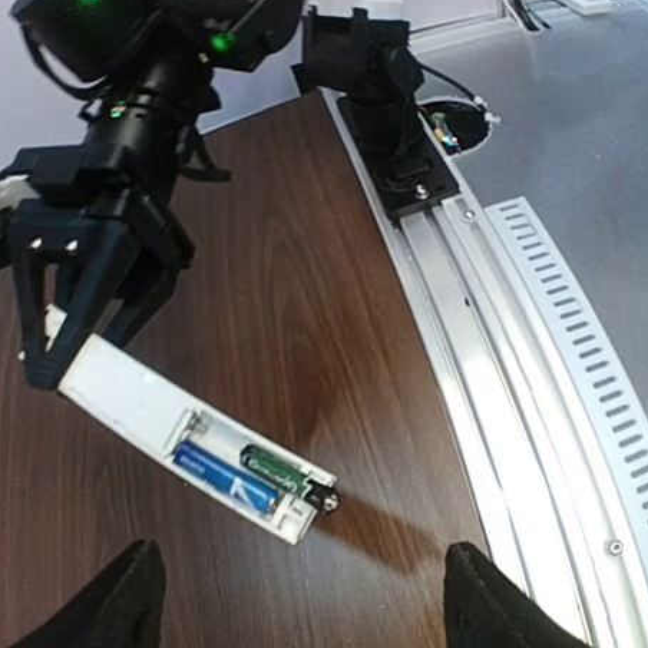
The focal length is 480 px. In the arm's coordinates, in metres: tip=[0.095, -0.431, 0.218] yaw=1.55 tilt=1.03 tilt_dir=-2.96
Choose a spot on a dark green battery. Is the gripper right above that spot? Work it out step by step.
Dark green battery: pixel (283, 475)
Where the gripper would land: (411, 583)
Offset right in the image: about -0.029 m
Offset up in the image: about 0.038 m
Image right, in the arm's axes = (cos(yaw), sin(yaw)) = (cos(1.55), sin(1.55)) = (0.021, 1.000)
Image up, in the arm's axes = (-sin(yaw), cos(yaw)) = (-1.000, 0.021)
Move = offset right * image right + offset up * image up = -0.029 * (0.021, 1.000) + 0.038 * (-1.000, 0.021) = (-0.039, -0.028) m
Goal = tip + move = (0.095, -0.431) + (-0.039, -0.028) = (0.056, -0.459) m
Length of the move = sqrt((-0.039)^2 + (-0.028)^2) = 0.048 m
Lined up (within 0.02 m)? 0.048 >= 0.02, so no
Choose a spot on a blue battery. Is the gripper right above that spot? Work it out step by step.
Blue battery: pixel (245, 489)
Where the gripper would land: (411, 583)
Offset right in the image: about -0.043 m
Offset up in the image: about 0.033 m
Image right, in the arm's axes = (cos(yaw), sin(yaw)) = (cos(1.55), sin(1.55)) = (0.021, 1.000)
Image up, in the arm's axes = (-sin(yaw), cos(yaw)) = (-1.000, 0.021)
Move = offset right * image right + offset up * image up = -0.043 * (0.021, 1.000) + 0.033 * (-1.000, 0.021) = (-0.034, -0.042) m
Goal = tip + move = (0.095, -0.431) + (-0.034, -0.042) = (0.061, -0.473) m
Length of the move = sqrt((-0.034)^2 + (-0.042)^2) = 0.054 m
Lined up (within 0.02 m)? 0.054 >= 0.02, so no
